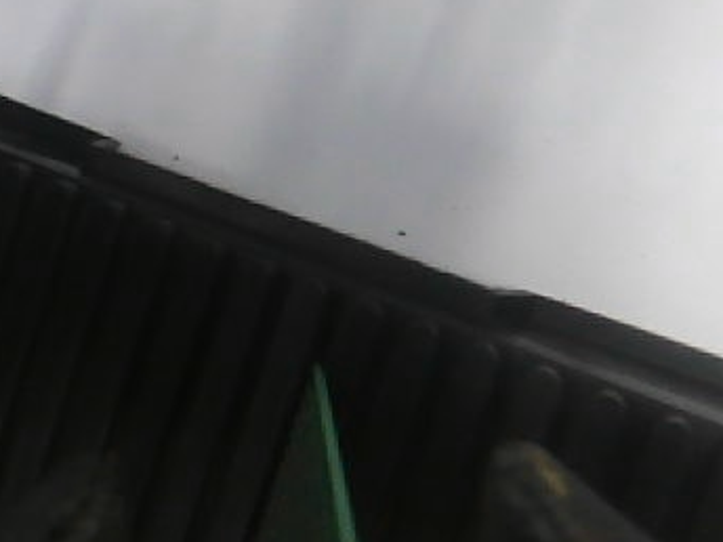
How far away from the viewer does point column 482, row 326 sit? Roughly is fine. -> The camera is 16 cm from point column 482, row 326.
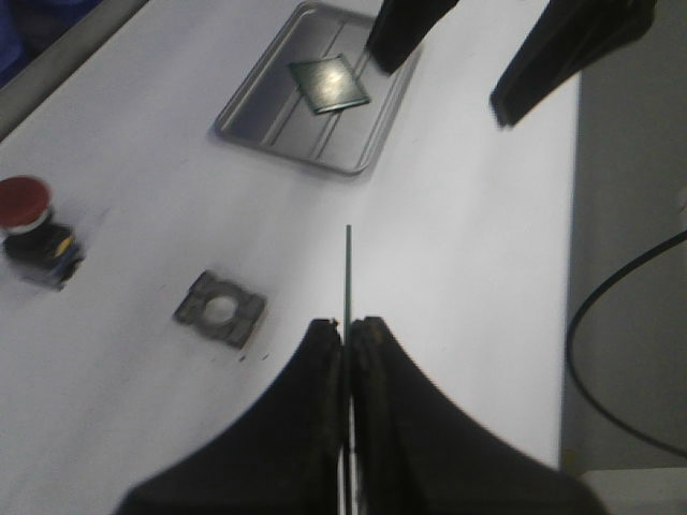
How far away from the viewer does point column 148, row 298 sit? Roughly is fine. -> The camera is 38 cm from point column 148, row 298.
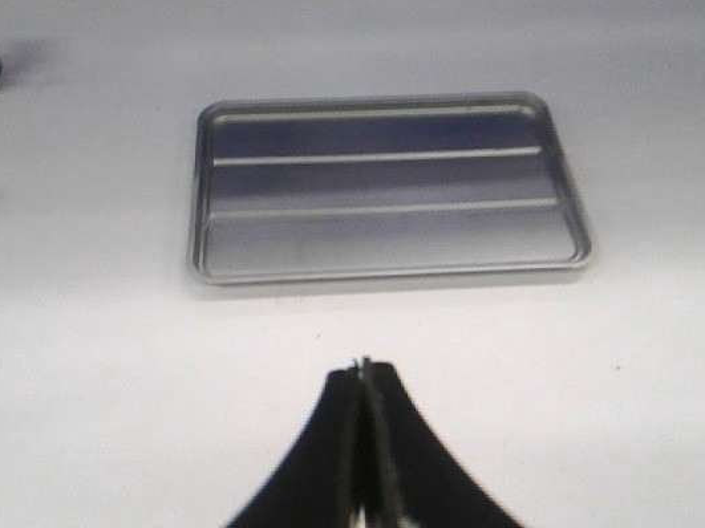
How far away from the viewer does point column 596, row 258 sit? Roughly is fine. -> The camera is 39 cm from point column 596, row 258.
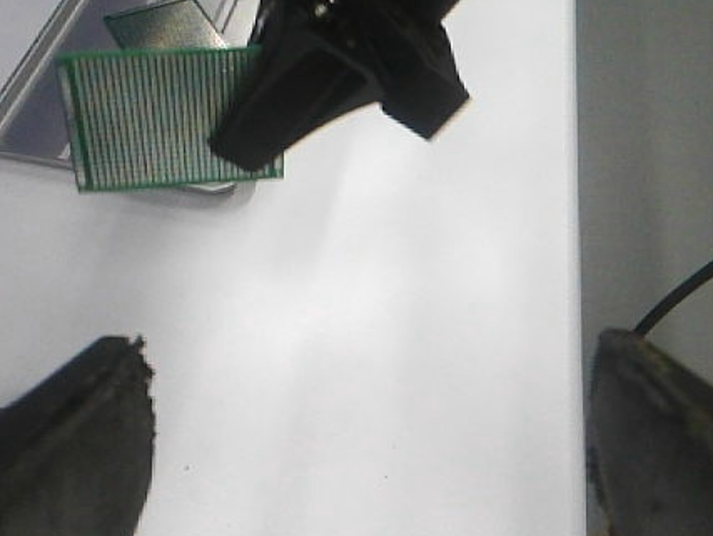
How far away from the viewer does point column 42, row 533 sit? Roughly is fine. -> The camera is 8 cm from point column 42, row 533.
